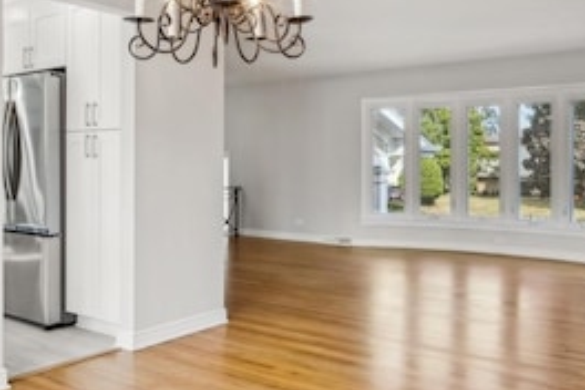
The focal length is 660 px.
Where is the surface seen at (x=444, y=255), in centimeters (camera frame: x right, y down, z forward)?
(199, 79, 889)

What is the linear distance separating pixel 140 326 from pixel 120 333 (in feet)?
0.49

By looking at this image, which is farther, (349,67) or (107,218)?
(349,67)

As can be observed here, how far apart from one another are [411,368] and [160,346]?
5.39ft

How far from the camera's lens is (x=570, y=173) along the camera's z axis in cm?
847

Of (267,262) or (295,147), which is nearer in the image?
(267,262)

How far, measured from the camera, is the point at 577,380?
12.9 feet

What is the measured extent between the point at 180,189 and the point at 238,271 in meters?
3.08

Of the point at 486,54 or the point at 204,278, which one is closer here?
the point at 204,278

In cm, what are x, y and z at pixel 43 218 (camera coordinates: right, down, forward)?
(-183, 16, 477)

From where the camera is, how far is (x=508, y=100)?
8.85 m

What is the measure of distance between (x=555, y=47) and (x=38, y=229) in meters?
6.19

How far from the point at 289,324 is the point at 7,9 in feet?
11.0

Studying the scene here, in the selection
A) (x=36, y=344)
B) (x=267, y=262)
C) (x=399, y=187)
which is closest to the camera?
(x=36, y=344)

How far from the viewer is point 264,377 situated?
3852 mm

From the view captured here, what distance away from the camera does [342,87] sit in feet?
33.0

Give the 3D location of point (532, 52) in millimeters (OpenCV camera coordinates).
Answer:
(2936, -1770, 8224)

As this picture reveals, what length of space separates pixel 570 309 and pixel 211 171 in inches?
131

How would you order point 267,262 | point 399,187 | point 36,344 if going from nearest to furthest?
1. point 36,344
2. point 267,262
3. point 399,187

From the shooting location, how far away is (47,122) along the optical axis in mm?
4693

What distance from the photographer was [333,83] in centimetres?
1015

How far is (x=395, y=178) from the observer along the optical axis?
988 cm

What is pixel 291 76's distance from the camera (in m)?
10.2
